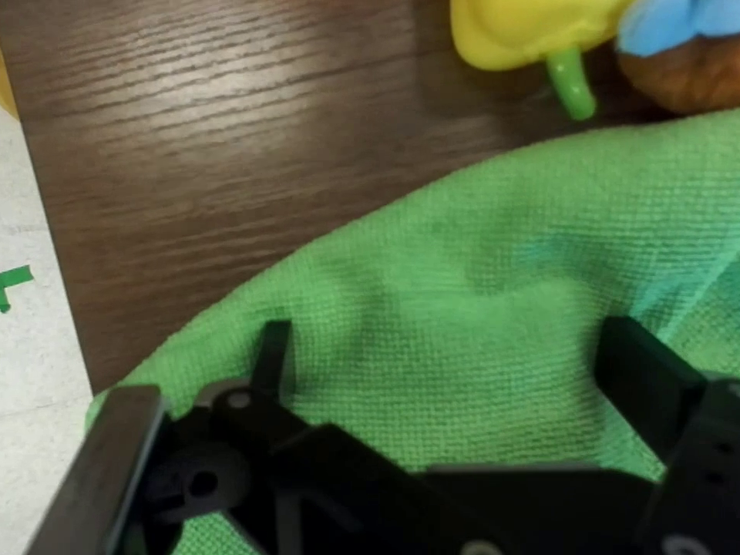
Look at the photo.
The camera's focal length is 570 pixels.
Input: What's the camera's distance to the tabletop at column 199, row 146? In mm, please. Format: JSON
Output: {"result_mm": 160}
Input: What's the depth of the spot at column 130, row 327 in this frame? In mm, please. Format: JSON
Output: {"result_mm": 165}
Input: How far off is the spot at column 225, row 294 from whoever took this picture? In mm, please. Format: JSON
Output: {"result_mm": 165}
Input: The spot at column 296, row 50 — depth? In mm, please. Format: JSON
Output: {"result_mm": 158}
